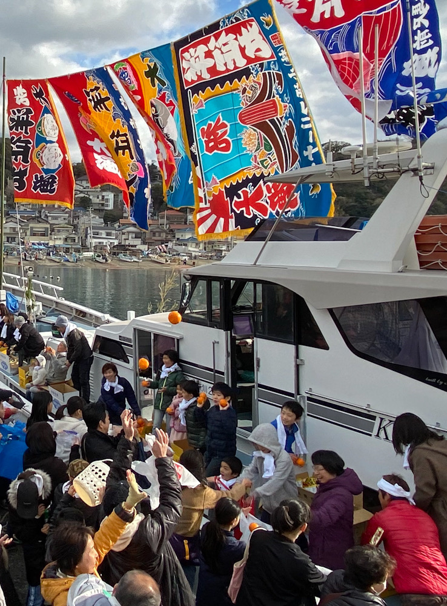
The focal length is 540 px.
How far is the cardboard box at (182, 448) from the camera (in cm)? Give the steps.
Edge pixels: (173, 460), (192, 448)
Real size ≈ 25.6 cm
Size in the image = √((192 - 173)² + (460 - 448)²) = 22 px
Depth = focal length · real size / size in the image = 540 · 25.6 / 22 = 628.4 cm
